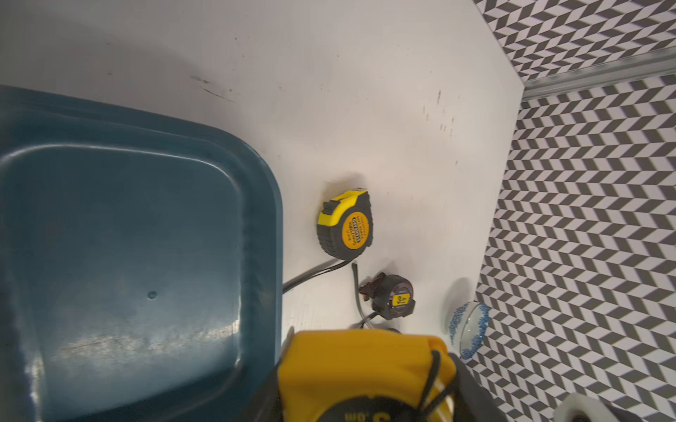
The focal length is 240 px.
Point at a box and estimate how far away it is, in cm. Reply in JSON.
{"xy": [127, 237], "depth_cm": 18.4}
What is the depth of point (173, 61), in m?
0.19
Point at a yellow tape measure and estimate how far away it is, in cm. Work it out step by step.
Pixel: (361, 361)
Opposite edges: (277, 375), (457, 375)
Span in pixels = 457 - 277 = 180 px
Real span: about 5.6 cm
Depth = focal length * real span / span in pixels = 240 * 5.6 / 180 = 7.5 cm
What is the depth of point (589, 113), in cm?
54.3
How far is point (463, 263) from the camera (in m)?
0.58
